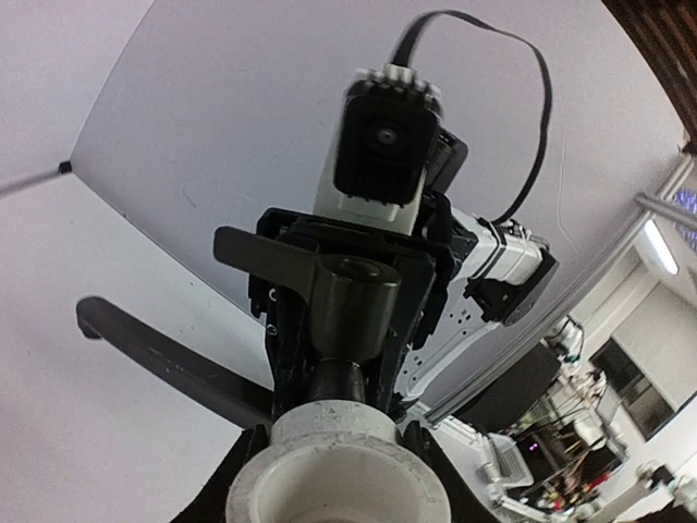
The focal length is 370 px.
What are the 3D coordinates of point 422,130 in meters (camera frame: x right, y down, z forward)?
(0.029, -0.044, 0.124)

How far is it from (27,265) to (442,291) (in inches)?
22.35

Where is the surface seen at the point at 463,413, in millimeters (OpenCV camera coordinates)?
(502, 641, 1353)

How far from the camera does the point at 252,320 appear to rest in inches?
28.59

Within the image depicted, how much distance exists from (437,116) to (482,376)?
31.27 inches

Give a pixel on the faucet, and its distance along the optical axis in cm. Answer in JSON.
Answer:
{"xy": [328, 425], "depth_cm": 8.0}

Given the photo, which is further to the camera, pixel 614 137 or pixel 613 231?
pixel 613 231

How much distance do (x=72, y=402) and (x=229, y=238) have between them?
385 millimetres

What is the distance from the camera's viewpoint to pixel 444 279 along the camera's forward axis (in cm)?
18.5

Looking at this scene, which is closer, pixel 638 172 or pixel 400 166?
pixel 400 166

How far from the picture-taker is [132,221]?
2.241 ft

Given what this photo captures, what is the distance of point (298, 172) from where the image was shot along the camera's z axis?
0.657 m

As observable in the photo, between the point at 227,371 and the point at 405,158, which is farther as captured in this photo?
the point at 227,371

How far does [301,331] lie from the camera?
0.427 ft

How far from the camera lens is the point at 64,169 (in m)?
0.652

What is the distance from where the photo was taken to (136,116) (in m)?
0.629

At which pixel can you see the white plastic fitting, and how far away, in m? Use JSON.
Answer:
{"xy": [339, 470], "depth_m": 0.067}

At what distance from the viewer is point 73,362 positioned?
38.2 cm
